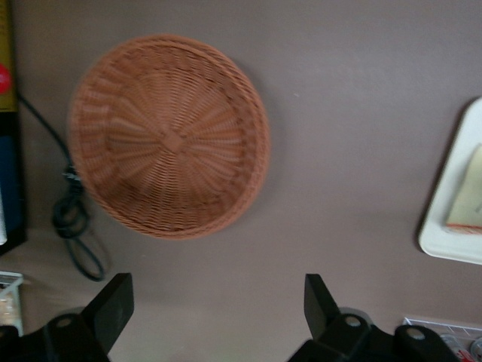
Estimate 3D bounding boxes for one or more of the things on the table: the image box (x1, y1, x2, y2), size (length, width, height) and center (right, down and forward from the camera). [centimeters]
brown wicker basket: [69, 35, 270, 239], [28.3, 28.2, 5.6], [-10.3, -5.8, 44.7] cm

